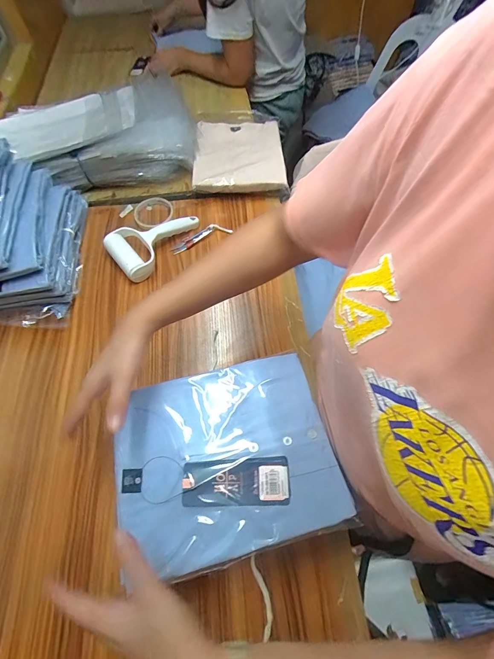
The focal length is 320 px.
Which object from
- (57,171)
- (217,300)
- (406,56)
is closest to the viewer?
(217,300)

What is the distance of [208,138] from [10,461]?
77.1 cm

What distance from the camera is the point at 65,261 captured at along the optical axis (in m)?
0.587

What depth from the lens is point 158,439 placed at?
38.3 centimetres

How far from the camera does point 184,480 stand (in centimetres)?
35.9

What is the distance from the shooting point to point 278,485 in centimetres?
35.9

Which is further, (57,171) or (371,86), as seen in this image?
(371,86)

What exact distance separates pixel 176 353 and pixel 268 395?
0.210 metres

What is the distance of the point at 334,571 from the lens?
40.2cm

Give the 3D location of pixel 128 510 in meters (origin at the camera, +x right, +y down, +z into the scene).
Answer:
(-0.132, 0.201, 0.353)

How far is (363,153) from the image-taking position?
25.1cm

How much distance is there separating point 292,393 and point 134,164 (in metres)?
0.619

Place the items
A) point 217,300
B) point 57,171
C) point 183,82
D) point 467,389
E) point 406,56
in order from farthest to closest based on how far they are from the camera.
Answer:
point 406,56
point 183,82
point 57,171
point 217,300
point 467,389

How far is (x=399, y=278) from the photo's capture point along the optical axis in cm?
21.4

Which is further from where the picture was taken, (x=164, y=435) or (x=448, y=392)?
(x=164, y=435)

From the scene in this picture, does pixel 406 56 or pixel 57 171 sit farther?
pixel 406 56

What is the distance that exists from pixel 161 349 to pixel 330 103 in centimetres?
188.5

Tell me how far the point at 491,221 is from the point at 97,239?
0.695m

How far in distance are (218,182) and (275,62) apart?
1.900 ft

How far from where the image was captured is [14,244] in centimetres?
51.7

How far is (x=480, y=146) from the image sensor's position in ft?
0.563

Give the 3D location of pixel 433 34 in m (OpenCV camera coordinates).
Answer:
(0.835, -1.323, 1.422)

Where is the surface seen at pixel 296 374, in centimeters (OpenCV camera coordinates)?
(6.6, 6.0, 41.9)
